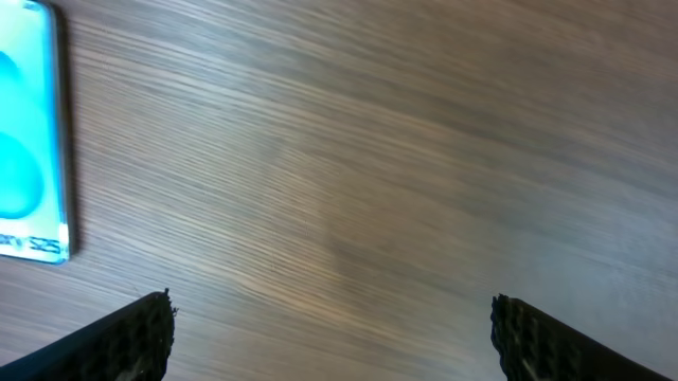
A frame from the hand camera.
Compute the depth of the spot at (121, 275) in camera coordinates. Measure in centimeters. It's about 21.7 cm away.
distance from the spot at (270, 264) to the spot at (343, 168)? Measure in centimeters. About 7.5 cm.
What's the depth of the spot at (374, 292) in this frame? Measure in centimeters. Close to 21.7 cm.
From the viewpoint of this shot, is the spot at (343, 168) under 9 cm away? No.
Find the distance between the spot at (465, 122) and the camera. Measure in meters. Looks like 0.190 m.
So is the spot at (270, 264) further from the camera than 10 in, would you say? No.
